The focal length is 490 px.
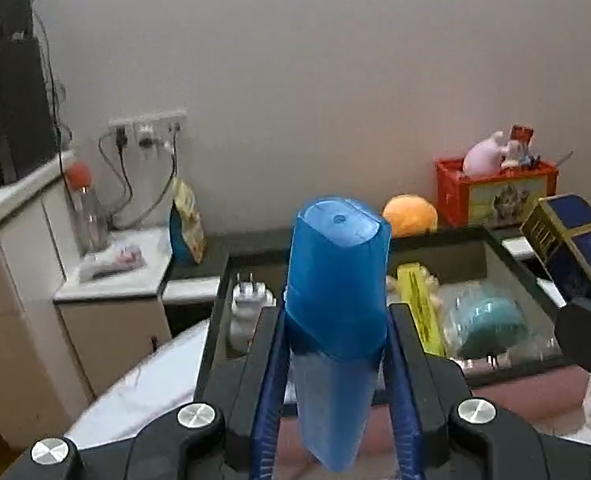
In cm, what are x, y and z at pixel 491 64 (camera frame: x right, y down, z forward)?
(58.7, -52.1, 132.2)

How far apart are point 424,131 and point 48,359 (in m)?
1.216

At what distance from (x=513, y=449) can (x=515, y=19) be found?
1523 millimetres

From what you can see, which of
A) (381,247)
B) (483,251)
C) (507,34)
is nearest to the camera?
(381,247)

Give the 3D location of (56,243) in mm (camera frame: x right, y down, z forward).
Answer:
(-642, 22, 1204)

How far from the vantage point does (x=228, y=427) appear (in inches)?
3.05

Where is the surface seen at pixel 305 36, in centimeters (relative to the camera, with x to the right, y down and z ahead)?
(2.4, -56.4, 128.1)

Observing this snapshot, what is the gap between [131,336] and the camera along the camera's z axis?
1188 millimetres

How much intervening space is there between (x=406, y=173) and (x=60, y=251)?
102.8cm

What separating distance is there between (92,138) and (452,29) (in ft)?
3.676

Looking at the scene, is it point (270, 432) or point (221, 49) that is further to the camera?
point (221, 49)

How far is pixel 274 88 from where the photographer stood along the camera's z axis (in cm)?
133.7

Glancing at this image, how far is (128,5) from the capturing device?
1224 millimetres

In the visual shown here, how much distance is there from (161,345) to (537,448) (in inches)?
48.03

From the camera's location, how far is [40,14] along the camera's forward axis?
1216mm

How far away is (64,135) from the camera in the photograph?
4.480ft

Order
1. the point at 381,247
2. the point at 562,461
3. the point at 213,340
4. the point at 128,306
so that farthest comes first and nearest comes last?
the point at 128,306 → the point at 213,340 → the point at 381,247 → the point at 562,461

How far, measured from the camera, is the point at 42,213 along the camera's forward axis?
114.6 cm

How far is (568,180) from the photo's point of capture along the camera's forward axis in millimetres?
1472

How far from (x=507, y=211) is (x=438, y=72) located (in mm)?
451

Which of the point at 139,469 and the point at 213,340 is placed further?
the point at 213,340

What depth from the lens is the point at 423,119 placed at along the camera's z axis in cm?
138.3

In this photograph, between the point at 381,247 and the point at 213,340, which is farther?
the point at 213,340
